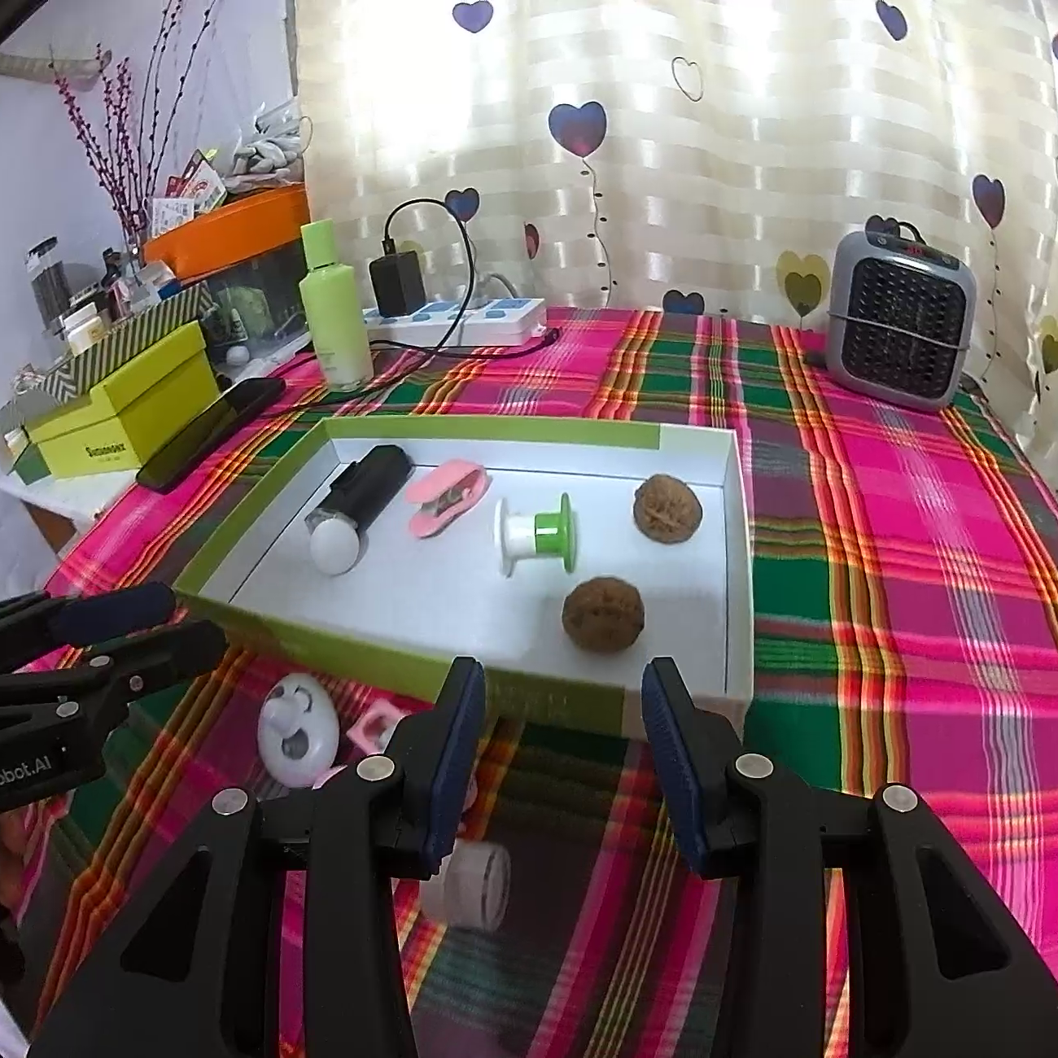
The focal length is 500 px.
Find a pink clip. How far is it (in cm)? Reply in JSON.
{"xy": [443, 489], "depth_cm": 23.3}
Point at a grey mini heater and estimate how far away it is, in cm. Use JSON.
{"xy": [901, 316], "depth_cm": 27.6}
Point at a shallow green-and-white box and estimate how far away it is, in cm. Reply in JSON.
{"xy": [691, 443], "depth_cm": 24.0}
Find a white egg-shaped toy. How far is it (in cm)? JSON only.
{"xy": [295, 729], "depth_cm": 14.9}
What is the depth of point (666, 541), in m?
0.22
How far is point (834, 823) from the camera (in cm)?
6.4
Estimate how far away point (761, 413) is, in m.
0.31
